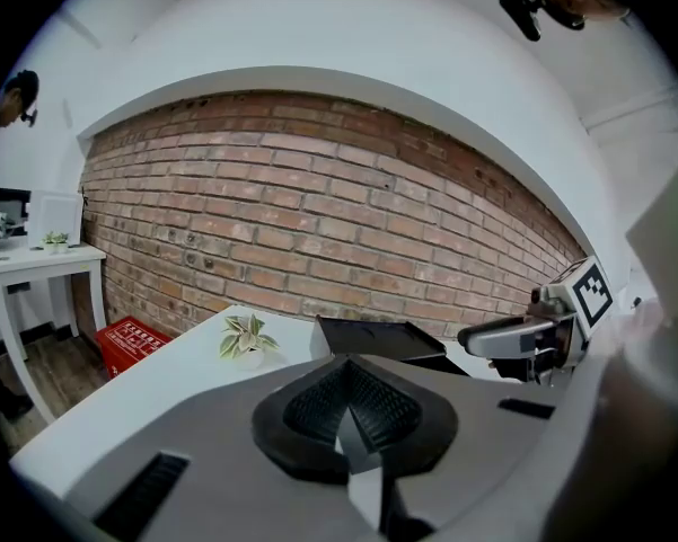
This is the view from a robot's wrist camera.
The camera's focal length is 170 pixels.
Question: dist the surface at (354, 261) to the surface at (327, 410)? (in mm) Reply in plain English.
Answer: roughly 411 mm

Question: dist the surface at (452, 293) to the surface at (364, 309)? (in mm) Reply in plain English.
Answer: roughly 307 mm

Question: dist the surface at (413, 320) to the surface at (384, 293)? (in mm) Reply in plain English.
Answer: roughly 140 mm

